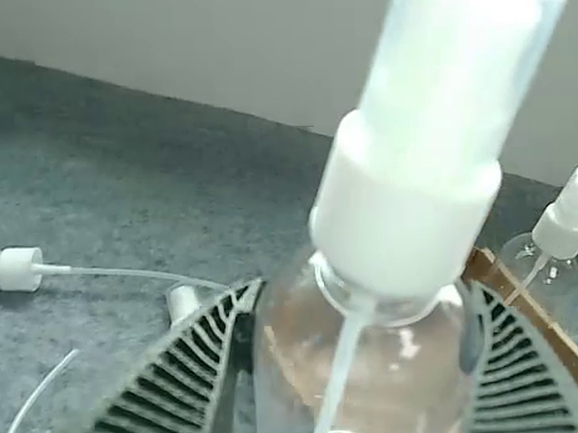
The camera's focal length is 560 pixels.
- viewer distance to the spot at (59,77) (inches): 19.7
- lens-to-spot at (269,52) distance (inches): 18.4
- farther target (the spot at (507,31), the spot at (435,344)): spot at (435,344)
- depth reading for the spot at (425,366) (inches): 3.6
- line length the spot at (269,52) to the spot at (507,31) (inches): 16.7
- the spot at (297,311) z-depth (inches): 3.8
